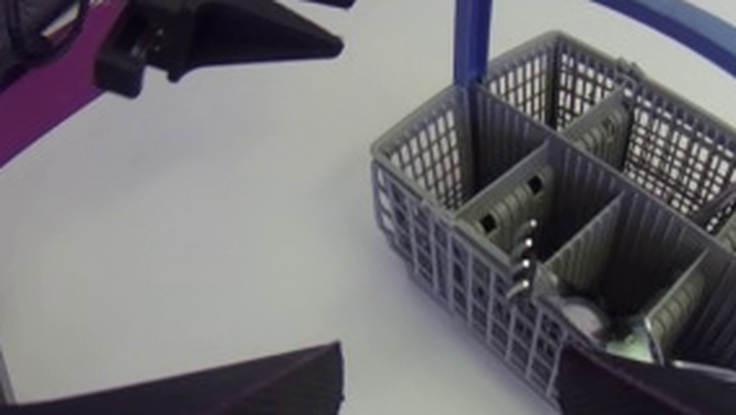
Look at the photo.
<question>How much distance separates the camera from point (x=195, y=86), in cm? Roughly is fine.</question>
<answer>I'd say 58 centimeters.</answer>
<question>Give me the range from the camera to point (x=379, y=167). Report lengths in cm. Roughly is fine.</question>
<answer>31 centimeters, roughly.</answer>
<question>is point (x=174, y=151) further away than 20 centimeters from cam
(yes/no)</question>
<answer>yes</answer>
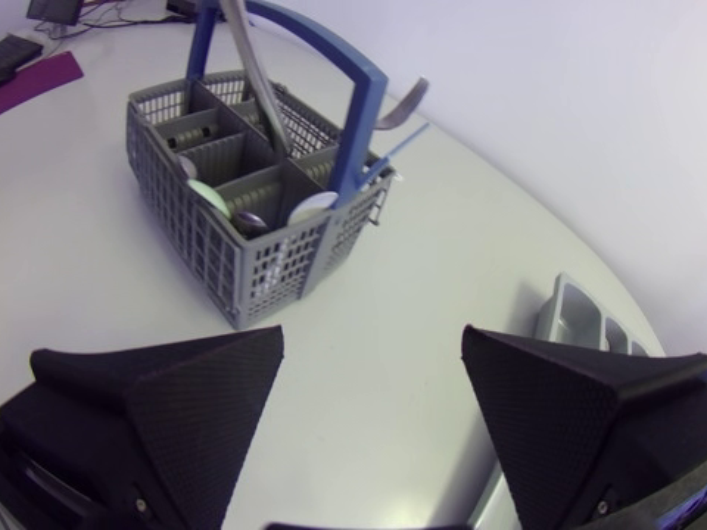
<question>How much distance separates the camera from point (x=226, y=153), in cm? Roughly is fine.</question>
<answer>I'd say 25 centimeters.</answer>
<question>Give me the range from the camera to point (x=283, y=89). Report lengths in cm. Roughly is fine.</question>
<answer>30 centimeters, roughly.</answer>
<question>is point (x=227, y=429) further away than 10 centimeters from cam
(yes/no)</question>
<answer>no</answer>
